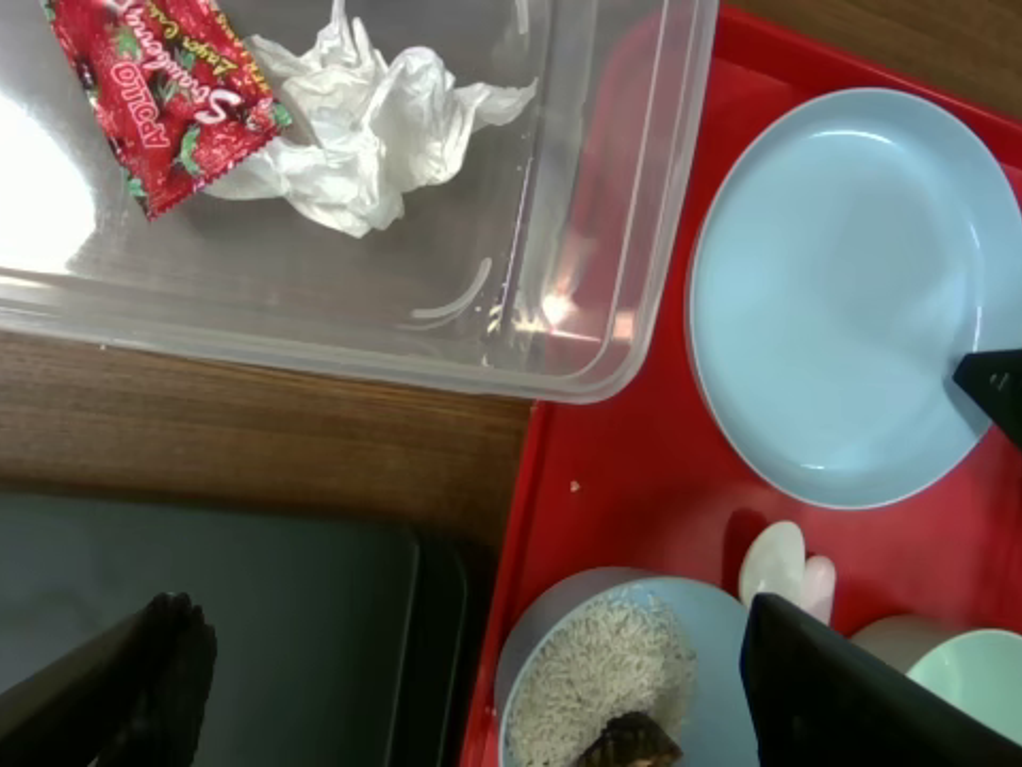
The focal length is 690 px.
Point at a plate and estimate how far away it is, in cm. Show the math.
Pixel: (863, 267)
Edge pixels: (777, 487), (938, 106)
Apparent size = sqrt((938 - 777)**2 + (487 - 106)**2) = 414 px
Physical size ~ 18.4 cm
Depth = focal length * physical size / apparent size = 690 * 18.4 / 414 = 30.7 cm
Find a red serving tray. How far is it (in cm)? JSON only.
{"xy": [639, 497], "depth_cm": 30.4}
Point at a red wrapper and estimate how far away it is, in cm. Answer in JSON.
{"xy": [175, 88], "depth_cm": 21.5}
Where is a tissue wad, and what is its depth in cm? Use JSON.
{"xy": [384, 113], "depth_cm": 21.2}
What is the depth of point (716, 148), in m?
0.299
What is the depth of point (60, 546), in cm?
24.5
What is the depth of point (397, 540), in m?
0.276
